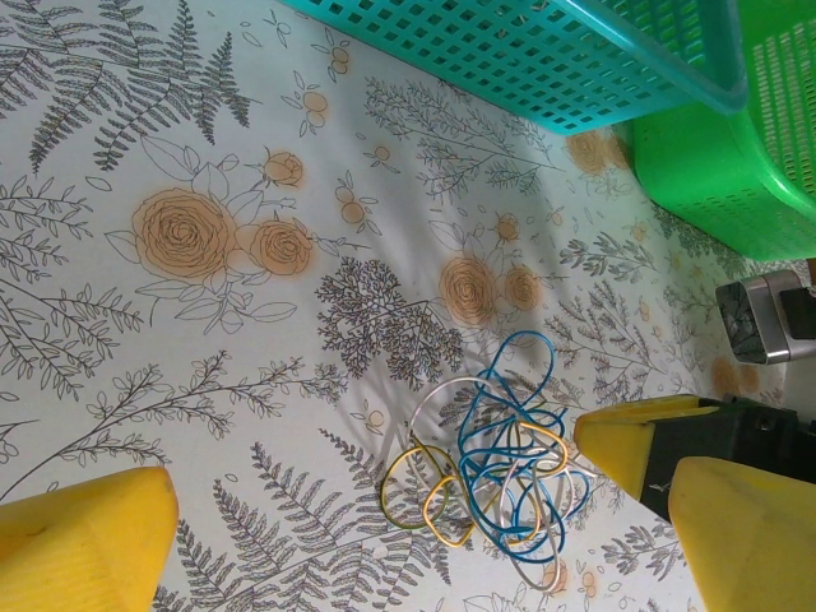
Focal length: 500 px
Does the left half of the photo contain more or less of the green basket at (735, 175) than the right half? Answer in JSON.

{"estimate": "less"}

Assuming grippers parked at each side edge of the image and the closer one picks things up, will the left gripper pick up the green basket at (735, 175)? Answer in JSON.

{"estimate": "no"}

